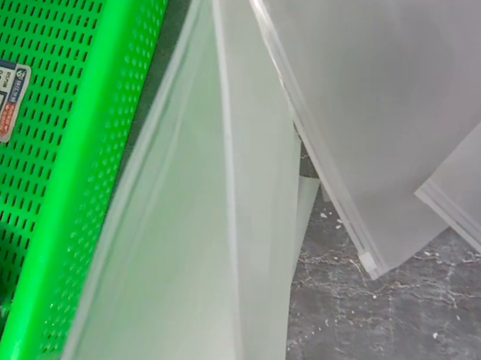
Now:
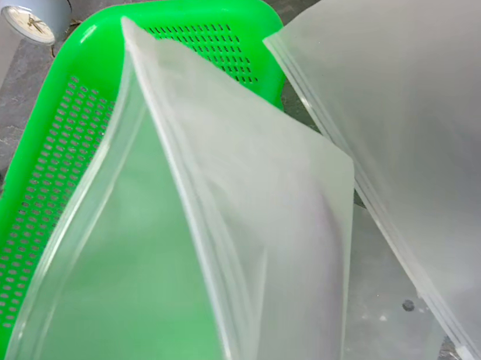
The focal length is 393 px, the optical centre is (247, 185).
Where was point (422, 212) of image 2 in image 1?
[339, 100]
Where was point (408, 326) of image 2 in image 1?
[308, 234]
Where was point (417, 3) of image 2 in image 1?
out of view
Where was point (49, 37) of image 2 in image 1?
out of view
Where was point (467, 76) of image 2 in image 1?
out of view
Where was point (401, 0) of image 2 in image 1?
out of view
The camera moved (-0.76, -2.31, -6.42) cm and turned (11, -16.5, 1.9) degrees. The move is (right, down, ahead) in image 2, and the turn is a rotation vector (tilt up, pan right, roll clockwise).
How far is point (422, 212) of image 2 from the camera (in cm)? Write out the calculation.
In image 1: (339, 100)
Lens distortion: small, but non-square pixels can throw off triangulation
Estimated depth ≈ 25.6 cm
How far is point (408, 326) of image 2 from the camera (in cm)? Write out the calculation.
In image 1: (308, 234)
Lens distortion: small, but non-square pixels can throw off triangulation
Estimated depth ≈ 27.9 cm
